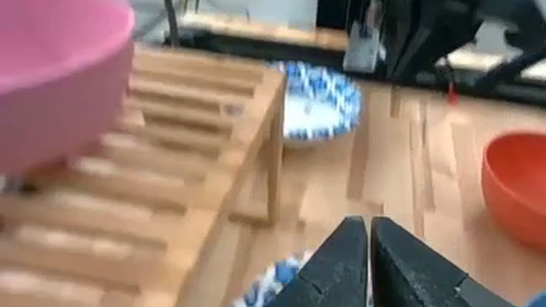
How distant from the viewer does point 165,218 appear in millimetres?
248

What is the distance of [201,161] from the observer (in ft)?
0.937

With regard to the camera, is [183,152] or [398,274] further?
[183,152]

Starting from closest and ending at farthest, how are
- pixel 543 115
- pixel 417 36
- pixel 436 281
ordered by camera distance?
pixel 436 281
pixel 417 36
pixel 543 115

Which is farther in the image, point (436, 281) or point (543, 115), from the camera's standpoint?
point (543, 115)

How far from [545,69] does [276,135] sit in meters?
0.606

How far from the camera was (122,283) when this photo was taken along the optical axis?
0.704ft

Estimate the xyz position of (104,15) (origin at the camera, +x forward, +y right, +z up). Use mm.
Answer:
(298, -102, 85)

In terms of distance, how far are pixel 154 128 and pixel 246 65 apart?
0.111 m

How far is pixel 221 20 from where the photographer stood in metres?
0.878

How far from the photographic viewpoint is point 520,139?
1.614 ft

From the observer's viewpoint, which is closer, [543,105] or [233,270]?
[233,270]

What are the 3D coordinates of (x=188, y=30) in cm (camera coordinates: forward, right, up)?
(82.8, -14.3, 21.3)

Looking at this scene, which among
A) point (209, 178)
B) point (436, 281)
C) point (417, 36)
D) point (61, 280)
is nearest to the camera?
point (436, 281)

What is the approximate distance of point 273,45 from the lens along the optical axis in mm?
803

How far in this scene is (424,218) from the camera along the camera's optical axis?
486mm

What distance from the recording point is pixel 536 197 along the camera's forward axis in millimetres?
490

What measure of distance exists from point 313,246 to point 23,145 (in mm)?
288

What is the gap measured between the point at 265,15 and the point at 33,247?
300.7 cm

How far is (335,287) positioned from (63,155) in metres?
0.225

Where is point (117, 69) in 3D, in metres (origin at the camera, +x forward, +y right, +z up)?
(0.255, -0.081, 0.044)

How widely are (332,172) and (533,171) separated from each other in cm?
23.0

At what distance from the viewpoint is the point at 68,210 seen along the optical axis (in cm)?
24.9
